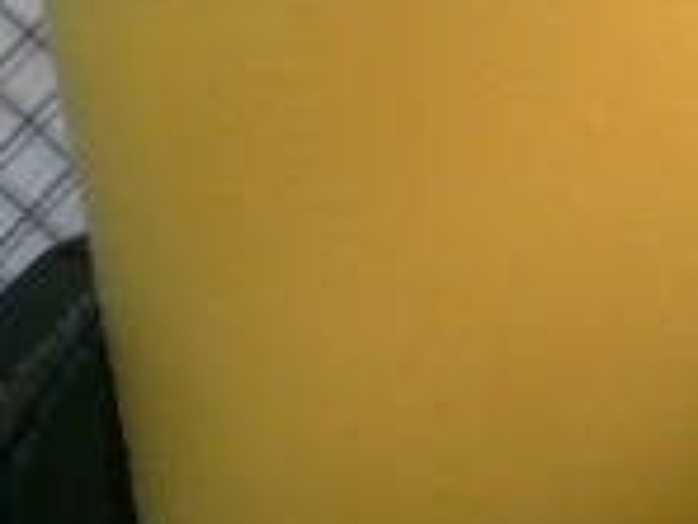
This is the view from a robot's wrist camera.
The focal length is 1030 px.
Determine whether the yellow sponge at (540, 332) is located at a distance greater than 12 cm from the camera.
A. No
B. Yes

A.

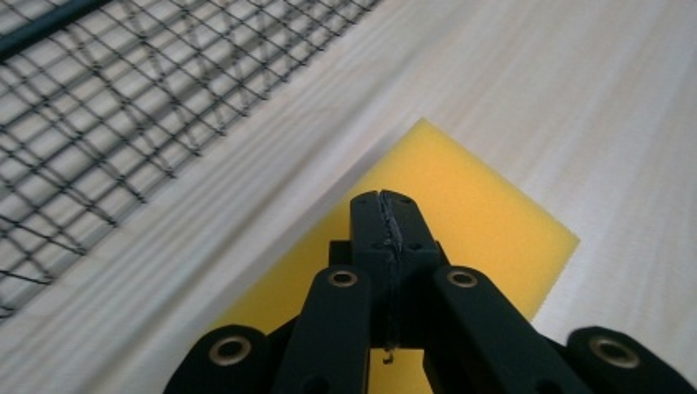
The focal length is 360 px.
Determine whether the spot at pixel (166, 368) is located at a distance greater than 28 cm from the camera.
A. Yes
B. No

B.

